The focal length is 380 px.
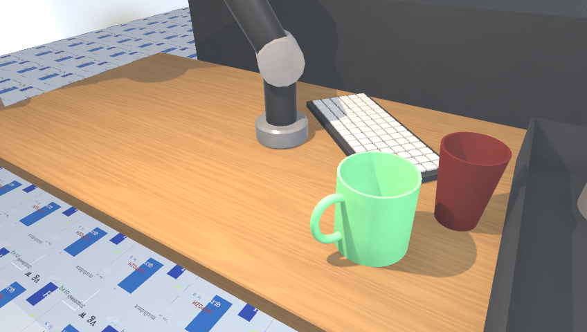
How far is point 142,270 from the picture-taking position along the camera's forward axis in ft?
4.668

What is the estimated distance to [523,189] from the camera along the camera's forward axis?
416 millimetres

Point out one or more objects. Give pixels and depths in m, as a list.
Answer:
- keyboard (372, 131): 0.658 m
- mug (369, 216): 0.389 m
- cup (467, 179): 0.421 m

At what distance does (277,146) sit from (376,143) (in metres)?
0.161

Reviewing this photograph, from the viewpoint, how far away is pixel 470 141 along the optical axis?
46.7 centimetres

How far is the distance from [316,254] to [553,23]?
0.639 metres

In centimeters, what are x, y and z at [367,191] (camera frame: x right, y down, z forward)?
(9.2, 3.1, 47.5)

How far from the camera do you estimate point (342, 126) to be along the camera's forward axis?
2.195ft

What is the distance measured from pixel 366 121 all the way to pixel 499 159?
0.271 meters

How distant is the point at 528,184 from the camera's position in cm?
54.3

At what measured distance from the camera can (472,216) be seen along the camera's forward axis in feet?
1.492

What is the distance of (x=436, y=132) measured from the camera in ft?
2.228

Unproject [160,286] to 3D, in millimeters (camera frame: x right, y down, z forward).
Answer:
(-470, 426, 1360)

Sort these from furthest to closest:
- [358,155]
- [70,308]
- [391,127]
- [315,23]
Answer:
[70,308] > [315,23] > [391,127] > [358,155]

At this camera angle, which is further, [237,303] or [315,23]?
[237,303]

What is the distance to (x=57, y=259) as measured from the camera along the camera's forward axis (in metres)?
1.473

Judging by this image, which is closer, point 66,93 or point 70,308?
point 66,93

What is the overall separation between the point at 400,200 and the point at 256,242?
0.182m
